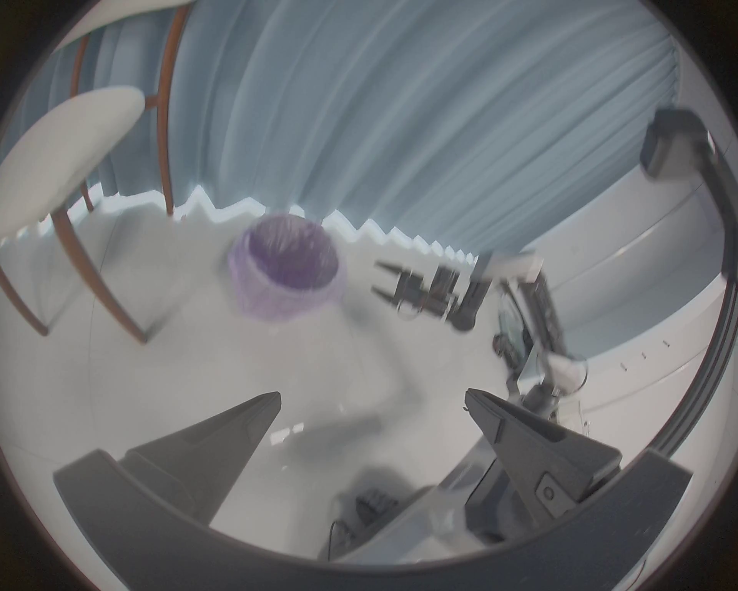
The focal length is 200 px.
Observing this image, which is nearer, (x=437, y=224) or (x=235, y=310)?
(x=235, y=310)

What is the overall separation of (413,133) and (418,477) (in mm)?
1218

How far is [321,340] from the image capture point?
0.612 metres

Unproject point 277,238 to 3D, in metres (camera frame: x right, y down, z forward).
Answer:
(-0.217, -0.137, 0.440)

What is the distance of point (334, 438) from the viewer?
0.482m

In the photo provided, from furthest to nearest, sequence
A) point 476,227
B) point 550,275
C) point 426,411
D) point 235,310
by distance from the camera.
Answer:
point 550,275, point 476,227, point 426,411, point 235,310

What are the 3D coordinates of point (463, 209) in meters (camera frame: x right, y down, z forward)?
(0.538, -0.486, 1.009)

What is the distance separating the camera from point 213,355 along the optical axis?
41.2cm

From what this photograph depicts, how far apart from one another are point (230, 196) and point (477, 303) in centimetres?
80.7

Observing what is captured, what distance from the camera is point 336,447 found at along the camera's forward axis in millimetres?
472

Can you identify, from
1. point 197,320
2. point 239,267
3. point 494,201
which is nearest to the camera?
point 239,267

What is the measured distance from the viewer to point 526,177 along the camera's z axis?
0.807 metres

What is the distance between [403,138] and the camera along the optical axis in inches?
23.27

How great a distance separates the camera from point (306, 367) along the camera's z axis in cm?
54.2

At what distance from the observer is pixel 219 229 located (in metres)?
0.561

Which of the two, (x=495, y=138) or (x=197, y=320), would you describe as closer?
(x=197, y=320)

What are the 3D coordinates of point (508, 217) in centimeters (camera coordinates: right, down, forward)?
(98.0, -55.0, 116.0)

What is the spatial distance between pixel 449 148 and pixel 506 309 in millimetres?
1599

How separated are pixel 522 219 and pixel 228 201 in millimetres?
1808

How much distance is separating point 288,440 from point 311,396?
0.135m

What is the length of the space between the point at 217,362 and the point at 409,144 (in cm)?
90.0

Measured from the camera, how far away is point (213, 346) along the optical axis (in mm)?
422

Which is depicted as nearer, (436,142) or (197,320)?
(197,320)
